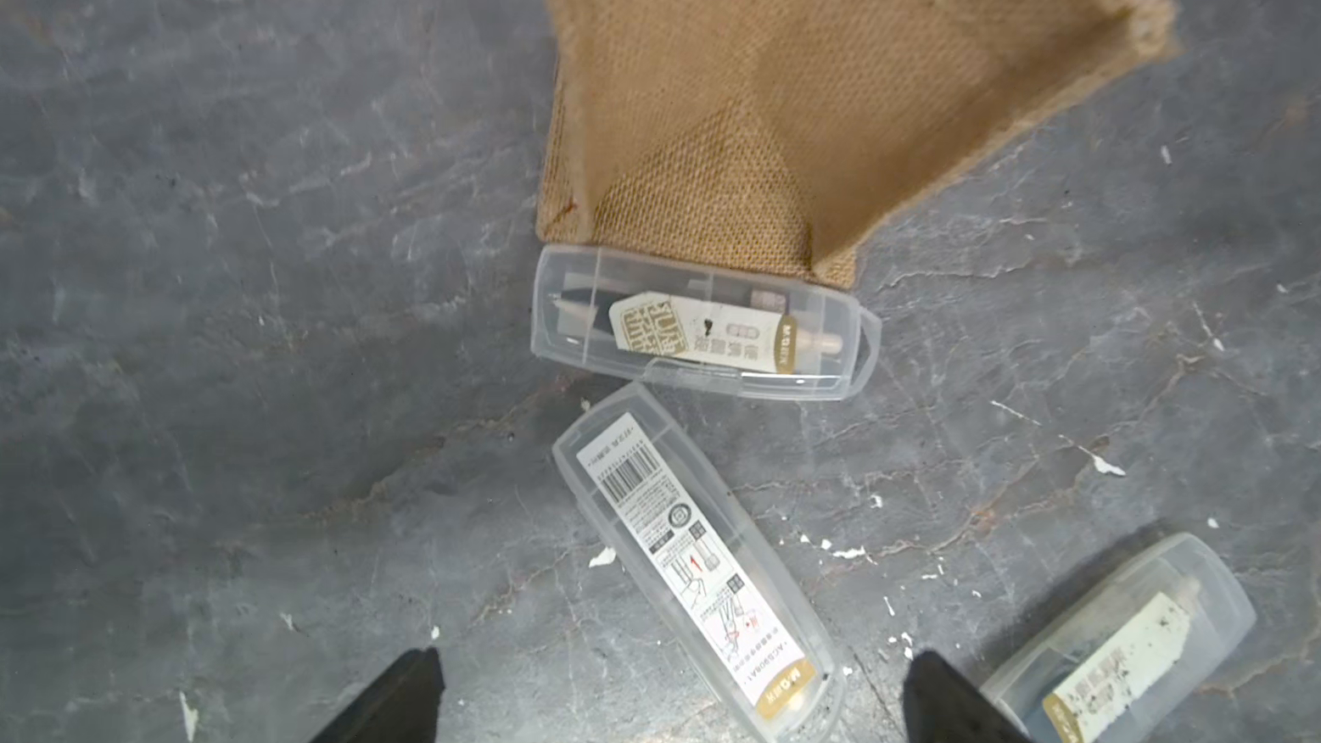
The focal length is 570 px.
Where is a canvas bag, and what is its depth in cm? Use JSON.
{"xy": [826, 14], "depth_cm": 14.7}
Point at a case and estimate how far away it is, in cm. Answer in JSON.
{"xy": [584, 276], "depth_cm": 21.4}
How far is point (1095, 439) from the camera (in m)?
0.253
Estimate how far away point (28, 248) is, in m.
0.206
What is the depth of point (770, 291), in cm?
22.2
